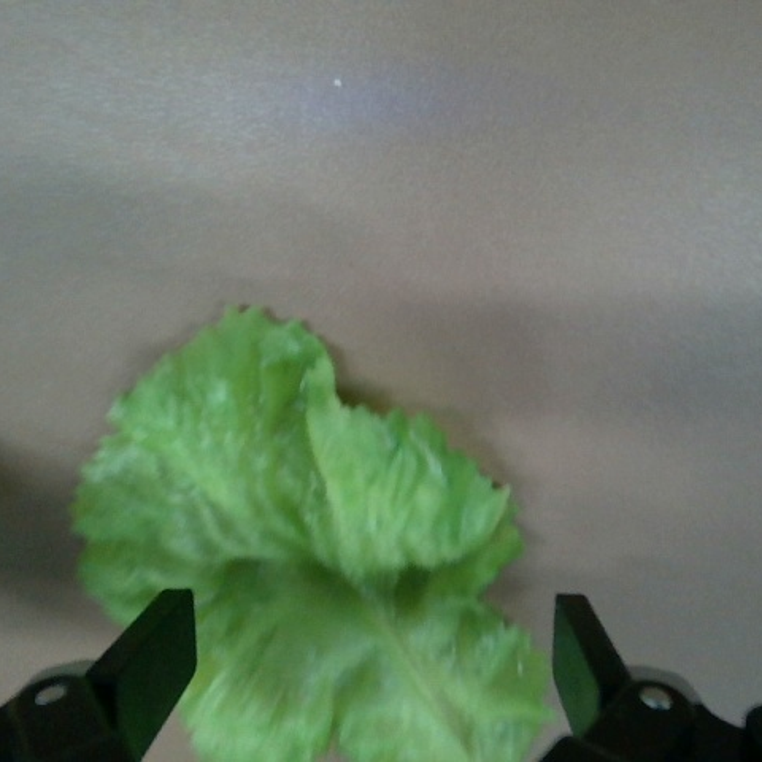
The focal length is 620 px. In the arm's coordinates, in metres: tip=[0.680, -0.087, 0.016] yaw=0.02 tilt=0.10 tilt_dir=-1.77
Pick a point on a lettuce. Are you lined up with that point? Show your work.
Lettuce: at (337, 543)
Where the gripper would land: (380, 599)
Error right in the picture ≈ -0.011 m
Error up in the picture ≈ 0.017 m
Picture right, in the arm's axes = (cos(yaw), sin(yaw)) = (cos(0.02), sin(0.02)) = (1.000, 0.020)
Picture up, in the arm's axes = (-sin(yaw), cos(yaw)) = (-0.020, 1.000)
Move = error right · picture right + error up · picture up = -0.011 · (1.000, 0.020) + 0.017 · (-0.020, 1.000) = (-0.011, 0.017) m
Target = tip + move = (0.680, -0.087) + (-0.011, 0.017) = (0.669, -0.070) m
Length of the move = √((-0.011)² + 0.017²) = 0.02025 m
Lined up (within 0.02 m)? 0.02025 ≥ 0.02, so no
